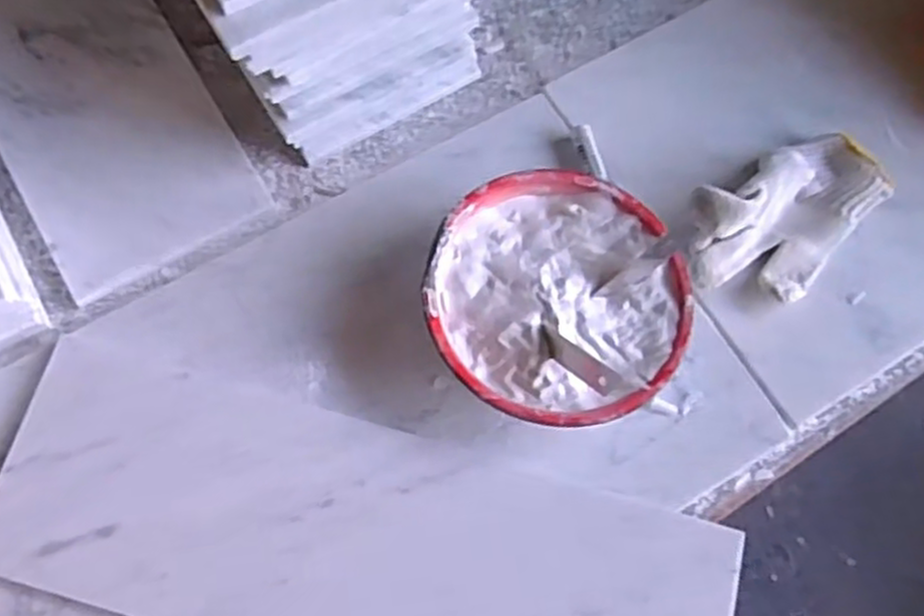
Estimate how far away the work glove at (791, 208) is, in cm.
54.2
